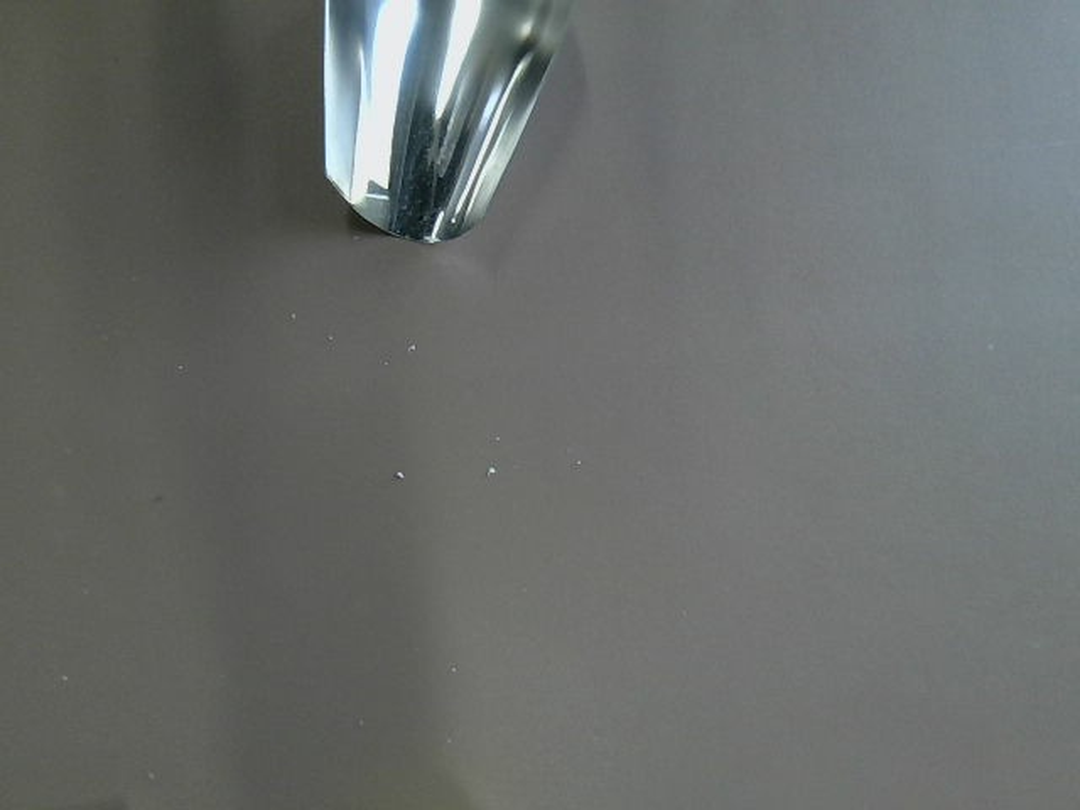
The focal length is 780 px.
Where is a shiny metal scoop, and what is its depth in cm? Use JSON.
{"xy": [432, 80], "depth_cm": 31.7}
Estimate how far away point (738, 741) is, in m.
0.335
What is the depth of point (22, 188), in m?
0.341
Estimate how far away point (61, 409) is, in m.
0.341
